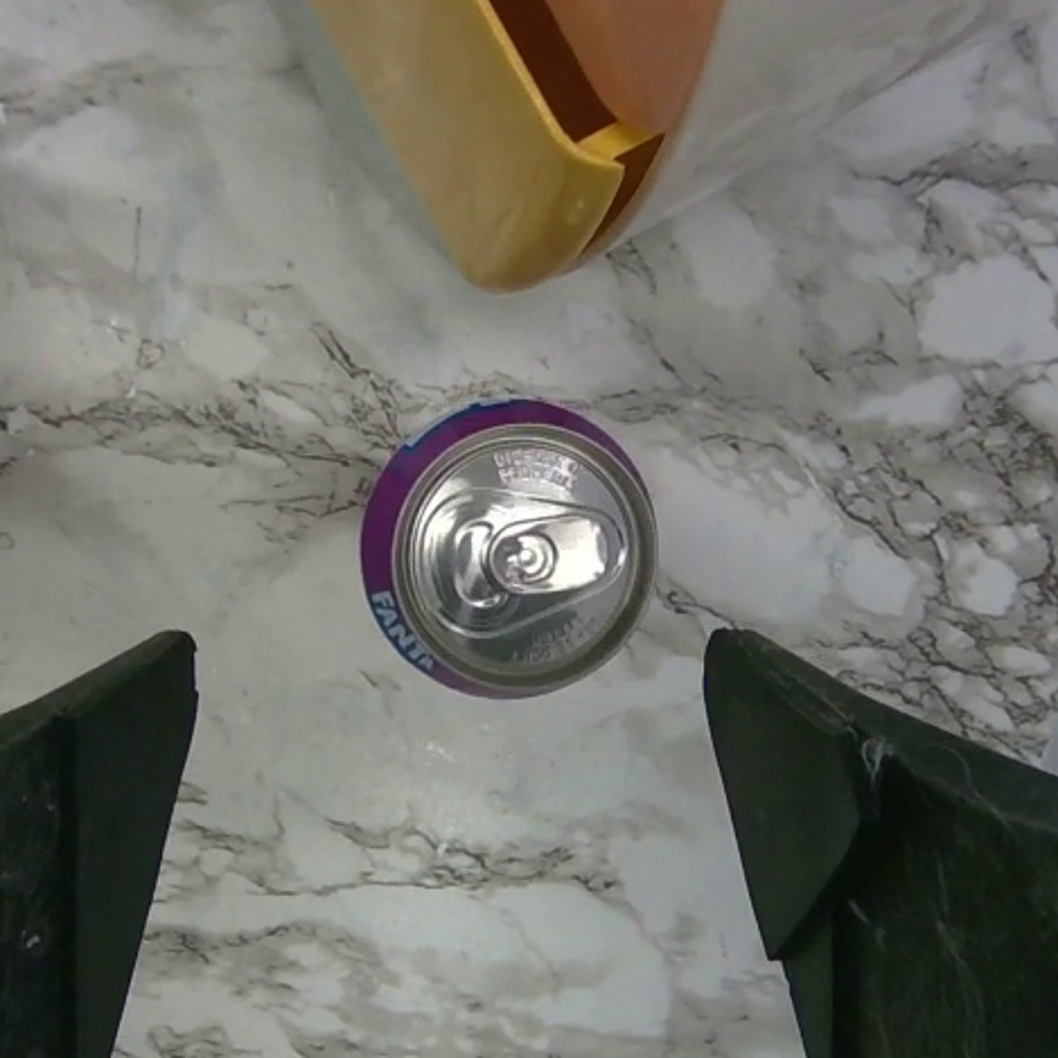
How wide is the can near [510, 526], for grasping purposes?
Looks like 6.1cm.
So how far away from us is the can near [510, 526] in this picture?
About 17.8cm.
